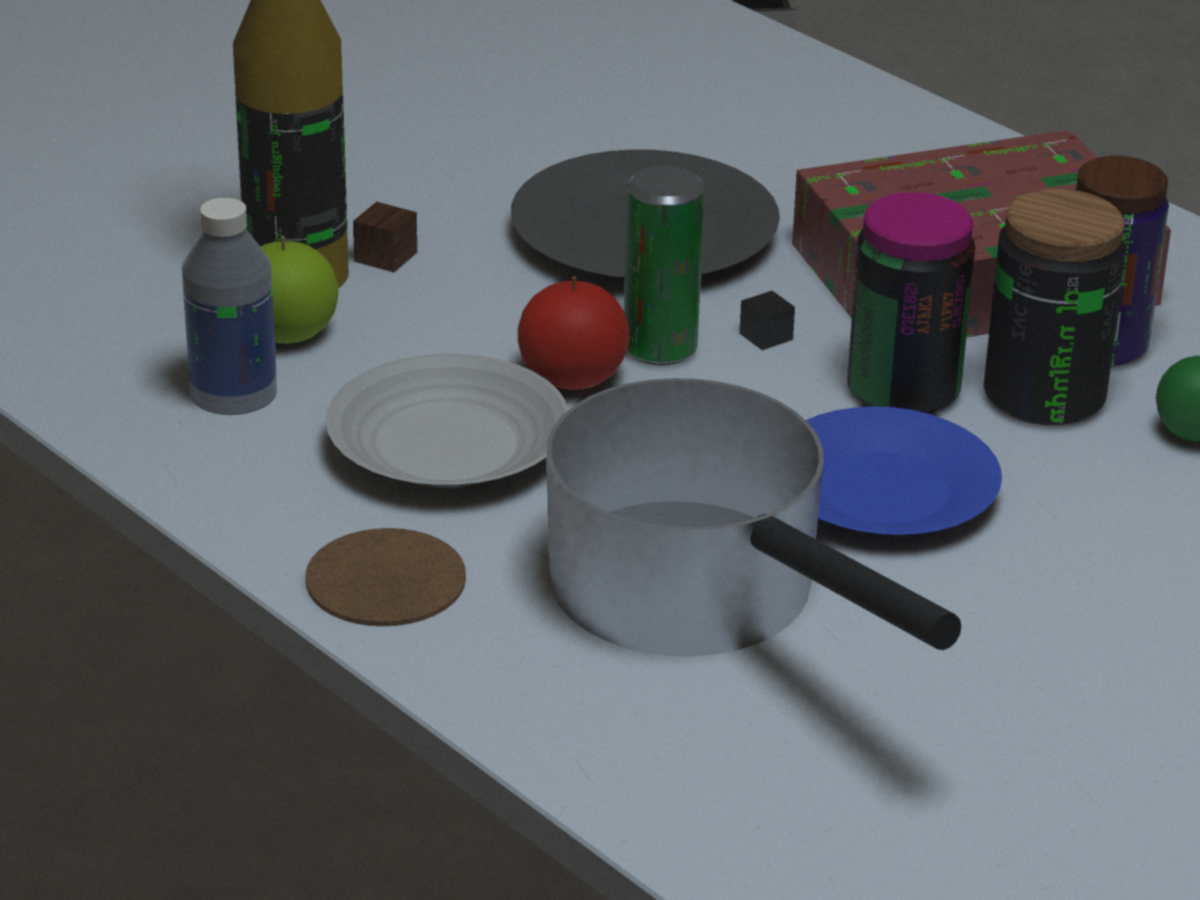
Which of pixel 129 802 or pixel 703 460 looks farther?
pixel 129 802

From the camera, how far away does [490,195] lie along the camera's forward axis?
7.511 ft

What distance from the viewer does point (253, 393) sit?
79.38 inches

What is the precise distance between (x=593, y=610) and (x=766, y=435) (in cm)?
17.1

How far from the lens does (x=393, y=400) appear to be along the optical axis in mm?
2021

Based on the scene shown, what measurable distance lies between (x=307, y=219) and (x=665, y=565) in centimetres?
49.0

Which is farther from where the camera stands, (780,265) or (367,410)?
(780,265)

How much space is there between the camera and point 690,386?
1889 mm

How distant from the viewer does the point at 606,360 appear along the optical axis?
2023 mm

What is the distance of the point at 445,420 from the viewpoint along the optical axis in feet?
6.60

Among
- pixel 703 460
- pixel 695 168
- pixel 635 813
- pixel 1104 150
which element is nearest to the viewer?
pixel 635 813

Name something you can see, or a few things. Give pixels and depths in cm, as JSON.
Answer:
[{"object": "block", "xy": [385, 236], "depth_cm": 217.3}, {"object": "plate", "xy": [594, 204], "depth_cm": 227.2}]

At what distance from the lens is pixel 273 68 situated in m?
2.05

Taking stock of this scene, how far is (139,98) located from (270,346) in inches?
19.03

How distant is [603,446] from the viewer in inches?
74.54

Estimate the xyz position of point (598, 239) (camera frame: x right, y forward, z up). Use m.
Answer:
(-0.001, 2.226, 0.158)

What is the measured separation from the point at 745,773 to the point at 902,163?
0.65 meters

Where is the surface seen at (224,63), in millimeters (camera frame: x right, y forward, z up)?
(-313, 2474, 322)
